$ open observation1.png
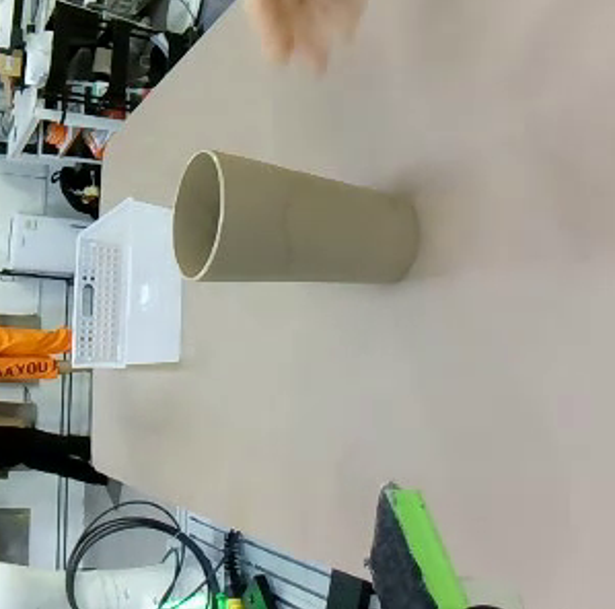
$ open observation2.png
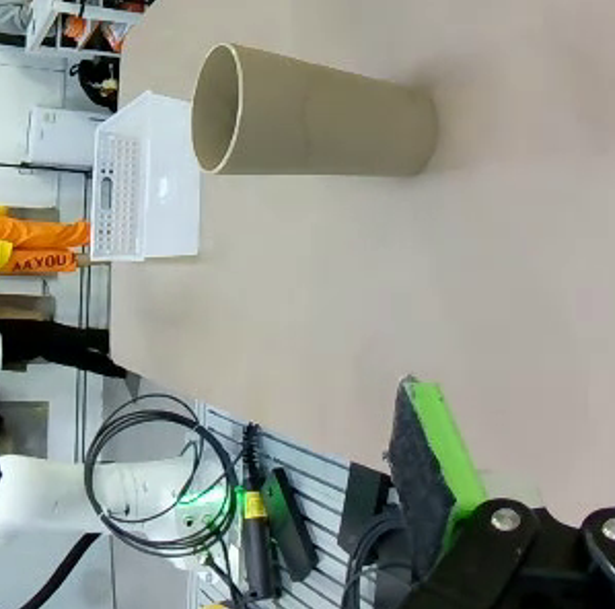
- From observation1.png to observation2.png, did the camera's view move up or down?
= down
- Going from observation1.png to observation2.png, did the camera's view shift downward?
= yes
